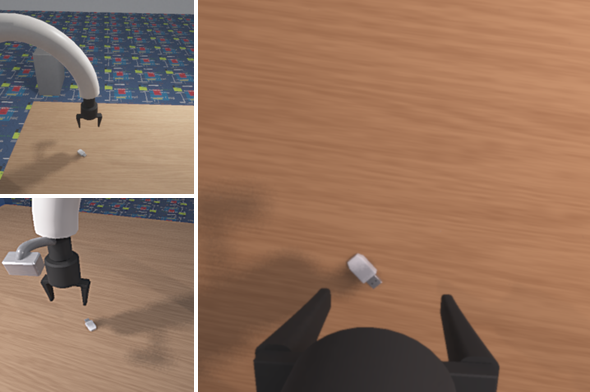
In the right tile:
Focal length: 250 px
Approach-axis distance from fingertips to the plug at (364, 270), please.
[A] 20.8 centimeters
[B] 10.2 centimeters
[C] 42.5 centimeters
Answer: B
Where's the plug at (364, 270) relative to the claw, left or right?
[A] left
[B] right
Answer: A
